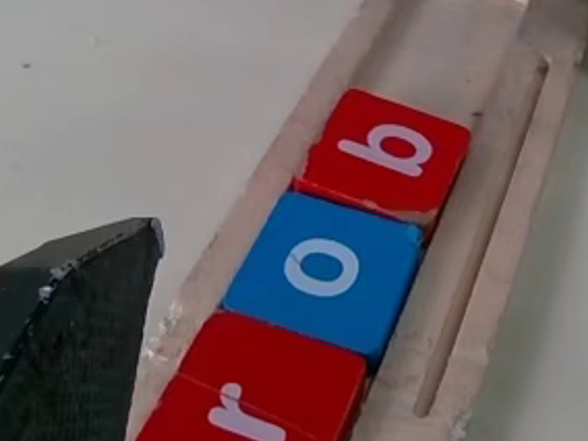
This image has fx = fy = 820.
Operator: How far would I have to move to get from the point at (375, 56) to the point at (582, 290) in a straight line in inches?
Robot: 3.1 inches.
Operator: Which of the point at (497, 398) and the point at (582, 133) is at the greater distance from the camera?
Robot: The point at (582, 133).
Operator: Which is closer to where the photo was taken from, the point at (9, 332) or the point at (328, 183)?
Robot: The point at (9, 332).
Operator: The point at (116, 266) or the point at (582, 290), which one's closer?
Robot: The point at (116, 266).
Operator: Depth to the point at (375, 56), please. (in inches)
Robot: 8.1 inches.
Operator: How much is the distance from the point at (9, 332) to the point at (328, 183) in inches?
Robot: 4.1 inches.
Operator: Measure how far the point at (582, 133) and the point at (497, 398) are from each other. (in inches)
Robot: 2.9 inches.
